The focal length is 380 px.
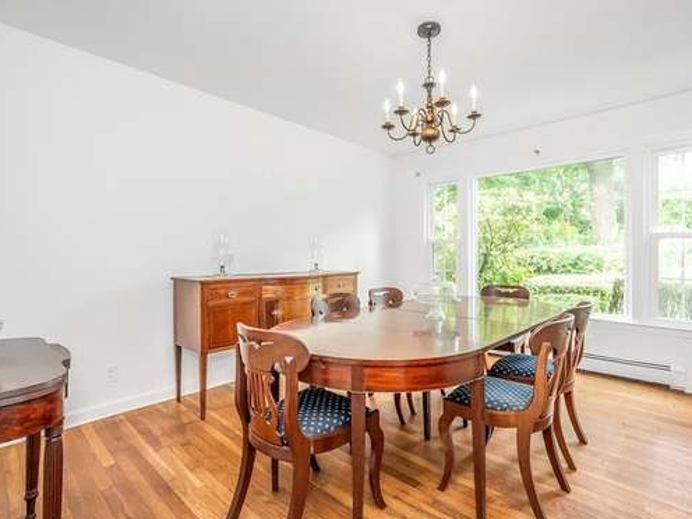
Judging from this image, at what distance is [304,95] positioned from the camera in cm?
336

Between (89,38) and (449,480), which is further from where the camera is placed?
(89,38)

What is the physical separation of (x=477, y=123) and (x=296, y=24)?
235cm

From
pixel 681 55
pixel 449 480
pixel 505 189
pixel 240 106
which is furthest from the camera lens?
pixel 505 189

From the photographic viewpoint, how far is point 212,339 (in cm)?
286

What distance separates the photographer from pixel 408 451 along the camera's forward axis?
2.25m

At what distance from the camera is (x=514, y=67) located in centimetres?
274

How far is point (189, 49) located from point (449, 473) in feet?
10.1

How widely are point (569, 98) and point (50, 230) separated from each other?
4.17 meters

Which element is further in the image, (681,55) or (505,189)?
(505,189)

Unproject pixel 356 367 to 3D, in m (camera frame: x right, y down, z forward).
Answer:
(0.04, 0.41, 1.43)

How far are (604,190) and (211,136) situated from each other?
378cm

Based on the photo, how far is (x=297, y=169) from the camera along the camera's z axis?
4.15 m

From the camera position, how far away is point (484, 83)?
9.82 ft

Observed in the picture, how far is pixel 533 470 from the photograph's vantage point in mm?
1989

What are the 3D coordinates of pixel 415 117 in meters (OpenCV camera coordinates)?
(0.44, -0.88, 2.34)

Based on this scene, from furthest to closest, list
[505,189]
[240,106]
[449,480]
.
[505,189], [240,106], [449,480]

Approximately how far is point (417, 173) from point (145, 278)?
3487 mm

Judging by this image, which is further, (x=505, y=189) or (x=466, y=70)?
(x=505, y=189)

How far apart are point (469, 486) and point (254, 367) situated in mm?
1304

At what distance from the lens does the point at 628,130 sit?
3350 mm

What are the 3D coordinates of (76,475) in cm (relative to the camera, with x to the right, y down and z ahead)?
(-144, 116, 211)

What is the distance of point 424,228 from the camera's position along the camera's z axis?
5.05 meters
